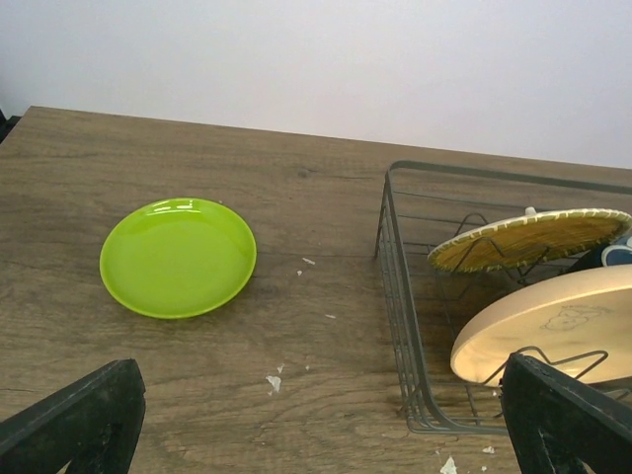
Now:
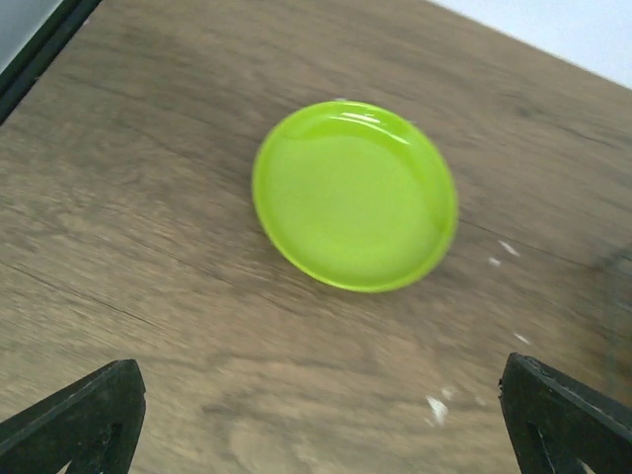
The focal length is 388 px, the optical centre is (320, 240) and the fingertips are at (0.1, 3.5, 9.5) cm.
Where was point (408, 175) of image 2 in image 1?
[220, 234]
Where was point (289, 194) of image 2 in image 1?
[131, 271]
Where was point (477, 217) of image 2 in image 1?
[281, 248]
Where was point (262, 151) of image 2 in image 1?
[103, 248]
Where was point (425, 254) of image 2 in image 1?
[240, 278]
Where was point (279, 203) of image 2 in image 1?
[124, 278]
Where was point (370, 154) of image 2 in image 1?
[190, 229]
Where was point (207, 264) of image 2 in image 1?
[75, 335]
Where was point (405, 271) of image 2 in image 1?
[227, 294]
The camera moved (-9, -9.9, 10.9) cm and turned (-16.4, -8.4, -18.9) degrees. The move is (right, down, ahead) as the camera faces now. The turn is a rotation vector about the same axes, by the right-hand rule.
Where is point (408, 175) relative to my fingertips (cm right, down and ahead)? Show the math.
In image 1: (220, 234)
Lens distortion: small
With the camera's turn undone = (220, 234) rotated by (16.4, 8.4, 18.9) degrees = (300, 98)
Shift in x = 300 - 408 = -108 px
Pixels from centre = 300 - 320 = -20 px
Depth = (focal length × move right - pixels from centre × move ahead) / shift = (388 × (-9) - (-20) × 10.9) / (-108) = (-3492 - (-218)) / (-108) = -3274 / (-108) = 30.3 cm
Right of the camera = (x - centre x) × depth / focal length = (408 - 320) × 30.3 / 388 = 6.9 cm
Down from the camera = (y - centre y) × depth / focal length = (175 - 240) × 30.3 / 388 = -5.1 cm
Offset = (right, down, depth) - fingertips = (6.9, -5.1, 30.3) - (0.1, 3.5, 9.5) = (6.8, -8.6, 20.8) cm
Would the fingertips close on that exact spot? no
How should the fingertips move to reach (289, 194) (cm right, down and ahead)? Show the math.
In image 1: (131, 271)
Lens distortion: small
With the camera's turn undone = (131, 271) rotated by (16.4, 8.4, 18.9) degrees = (209, 109)
Shift in y = 109 - 194 = -85 px
Pixels from centre = 109 - 240 = -131 px
Depth = (focal length × move down - pixels from centre × move ahead) / shift = (388 × (-9.9) - (-131) × 10.9) / (-85) = (-3841.2 - (-1427.9)) / (-85) = -2413.3 / (-85) = 28.4 cm
Right of the camera = (x - centre x) × depth / focal length = (289 - 320) × 28.4 / 388 = -2.3 cm
Down from the camera = (y - centre y) × depth / focal length = (194 - 240) × 28.4 / 388 = -3.4 cm
Offset = (right, down, depth) - fingertips = (-2.3, -3.4, 28.4) - (0.1, 3.5, 9.5) = (-2.4, -6.9, 18.9) cm
Would the fingertips close on that exact spot? no
